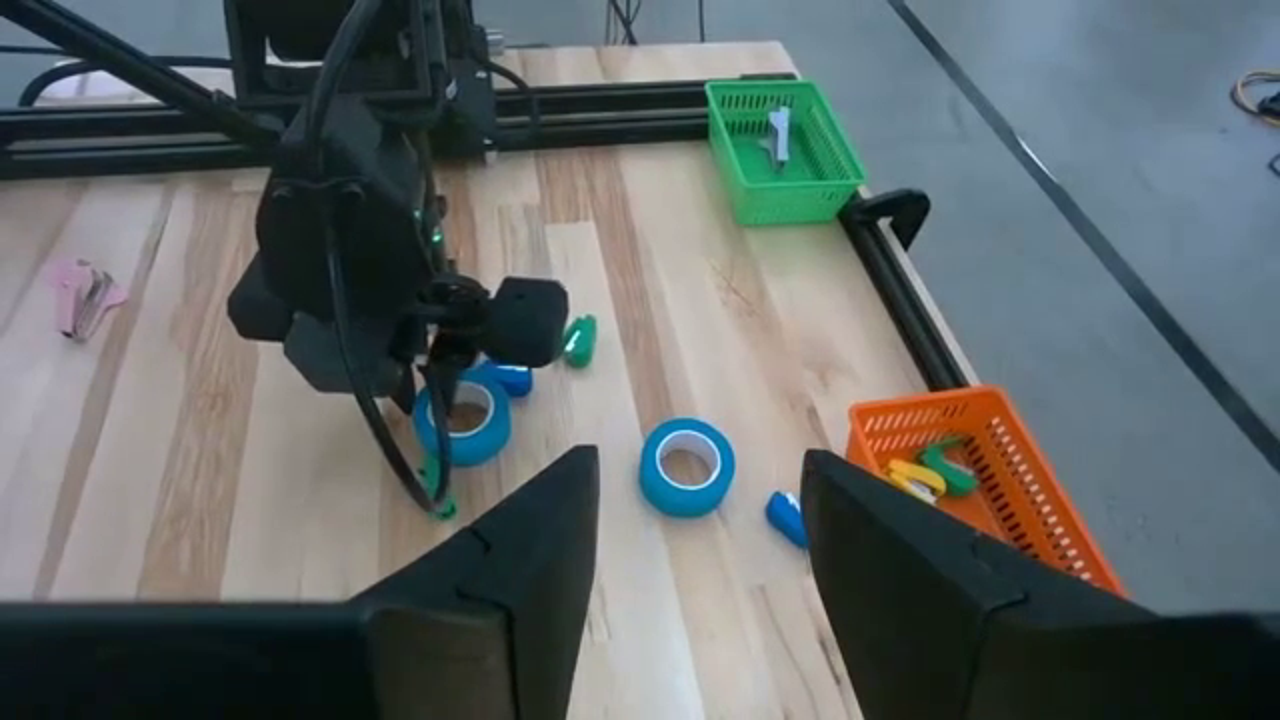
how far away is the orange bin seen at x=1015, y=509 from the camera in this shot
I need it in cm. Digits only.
42.1
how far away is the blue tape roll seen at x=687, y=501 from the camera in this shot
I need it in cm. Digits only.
40.8
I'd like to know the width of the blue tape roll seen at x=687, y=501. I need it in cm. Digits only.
6.0
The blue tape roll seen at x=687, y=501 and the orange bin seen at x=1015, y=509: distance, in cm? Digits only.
21.6
